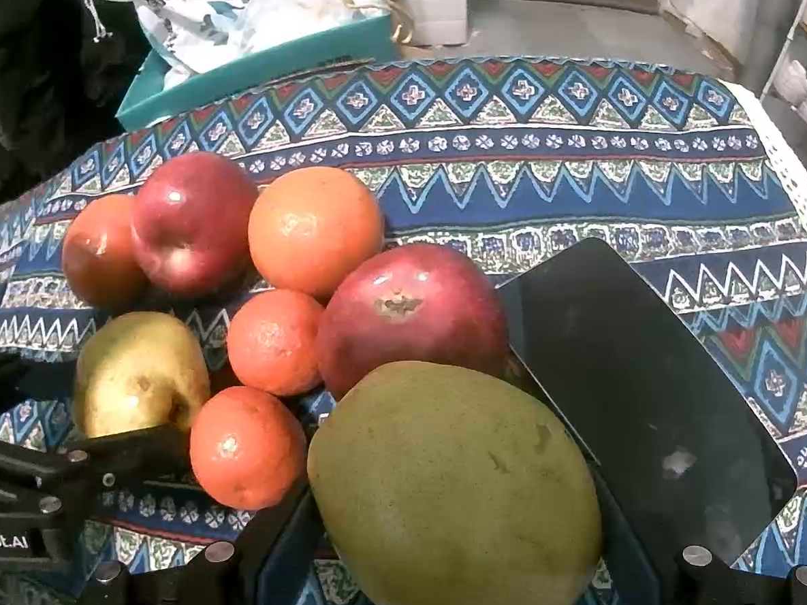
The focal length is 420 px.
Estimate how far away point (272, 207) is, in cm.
15.7
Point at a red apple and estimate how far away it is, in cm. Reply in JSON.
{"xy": [418, 301], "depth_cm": 12.9}
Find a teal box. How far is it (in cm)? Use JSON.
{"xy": [361, 40], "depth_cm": 34.4}
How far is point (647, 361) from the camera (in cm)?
16.6
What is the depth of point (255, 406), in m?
0.140
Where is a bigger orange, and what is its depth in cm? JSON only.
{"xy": [316, 222], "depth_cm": 15.4}
